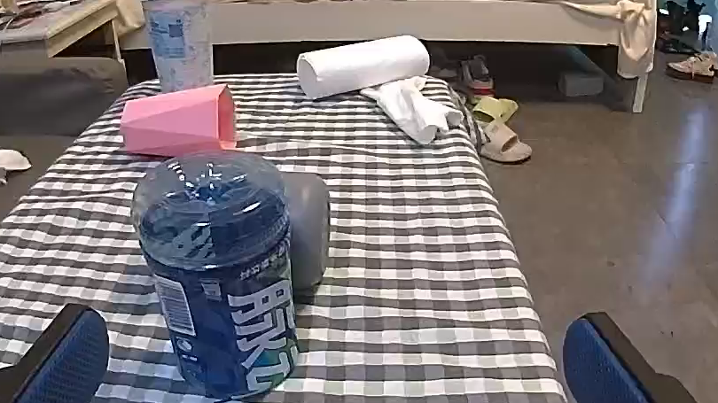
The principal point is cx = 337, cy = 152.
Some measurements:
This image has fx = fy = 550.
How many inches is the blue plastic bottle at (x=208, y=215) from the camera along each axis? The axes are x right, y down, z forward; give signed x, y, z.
-2.0, 1.0, 8.4
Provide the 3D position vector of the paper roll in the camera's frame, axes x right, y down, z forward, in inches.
1.2, -3.9, 23.4
